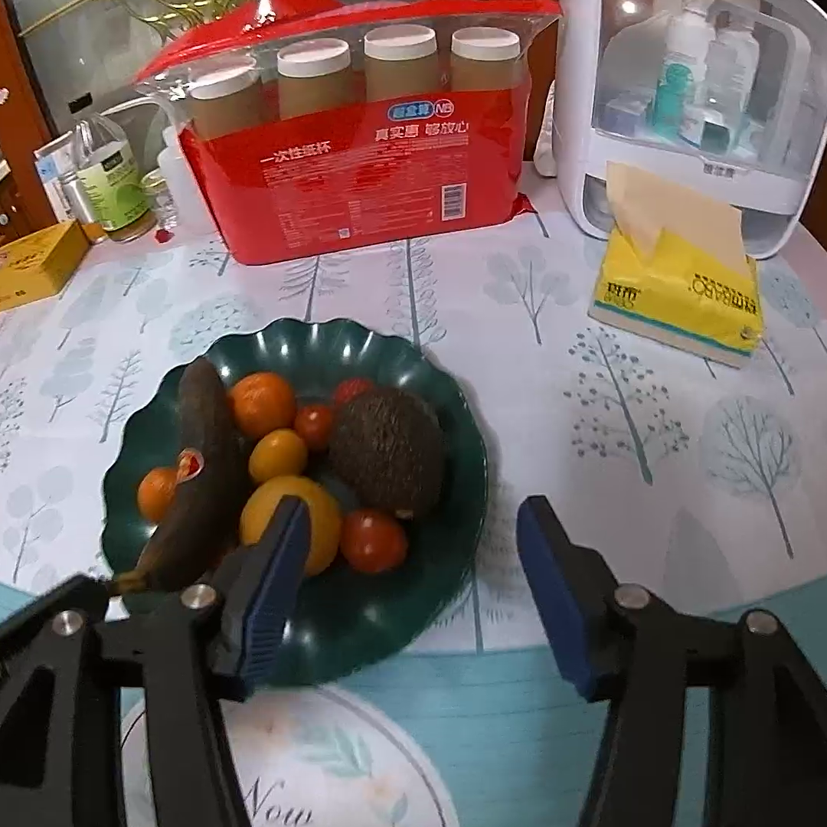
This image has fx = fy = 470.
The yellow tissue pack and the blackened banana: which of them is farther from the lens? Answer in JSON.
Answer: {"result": "yellow tissue pack"}
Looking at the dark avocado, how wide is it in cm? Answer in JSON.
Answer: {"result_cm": 6.1}
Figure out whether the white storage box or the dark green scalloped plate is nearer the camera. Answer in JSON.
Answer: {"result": "dark green scalloped plate"}
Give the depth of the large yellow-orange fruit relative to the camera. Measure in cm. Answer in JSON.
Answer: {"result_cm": 21.9}
